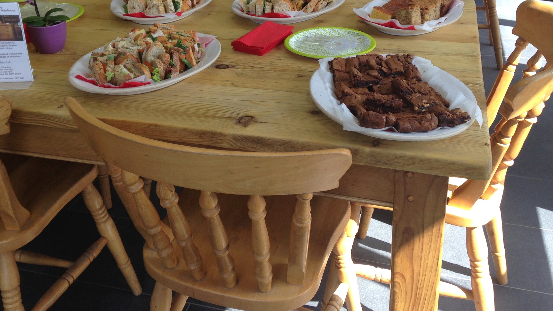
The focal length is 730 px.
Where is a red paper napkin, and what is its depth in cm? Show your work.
Location: (263, 38)
Opposite edges: (233, 49), (293, 27)
Span in the image = √((293 - 233)² + (49 - 27)²) = 64 px
Real span ≈ 16.8 cm
Distance from the camera = focal length · real span / span in the image = 730 · 16.8 / 64 = 191.6 cm
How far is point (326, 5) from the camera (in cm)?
211.6
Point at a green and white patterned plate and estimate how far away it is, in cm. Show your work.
Location: (330, 42)
Opposite edges: (284, 42), (375, 42)
Span in the image = 375 - 284 = 91 px
Real span ≈ 23.8 cm
Distance from the camera = focal length · real span / span in the image = 730 · 23.8 / 91 = 190.9 cm
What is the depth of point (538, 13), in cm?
190.1
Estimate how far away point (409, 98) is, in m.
1.616
